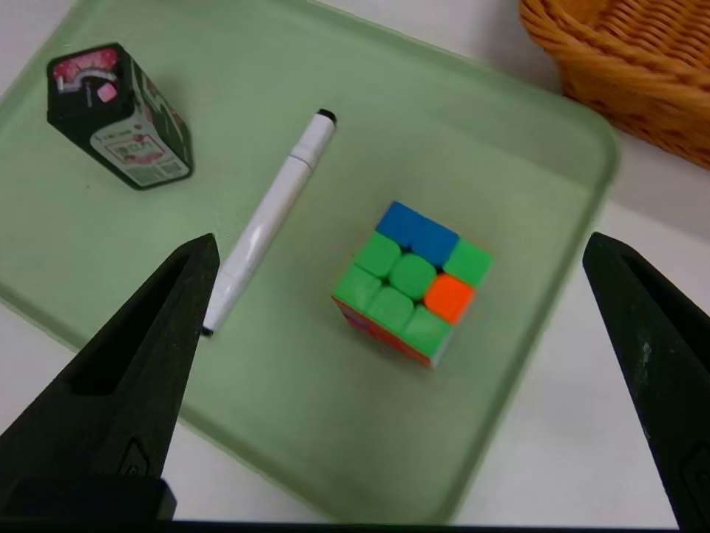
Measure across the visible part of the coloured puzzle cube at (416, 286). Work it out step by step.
True size ≈ 5.5 cm
Edge pixels: (358, 253), (464, 313)
Apparent size = √((464 - 358)² + (313 - 253)²) = 122 px
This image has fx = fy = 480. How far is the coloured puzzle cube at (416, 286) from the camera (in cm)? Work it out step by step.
Depth = focal length · true size / apparent size = 480 · 5.5 / 122 = 21.6 cm
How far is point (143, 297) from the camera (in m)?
0.09
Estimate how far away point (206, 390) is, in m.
0.27
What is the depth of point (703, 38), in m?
0.29
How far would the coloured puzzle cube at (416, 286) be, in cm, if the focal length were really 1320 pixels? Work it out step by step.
Depth = focal length · true size / apparent size = 1320 · 5.5 / 122 = 59.5 cm
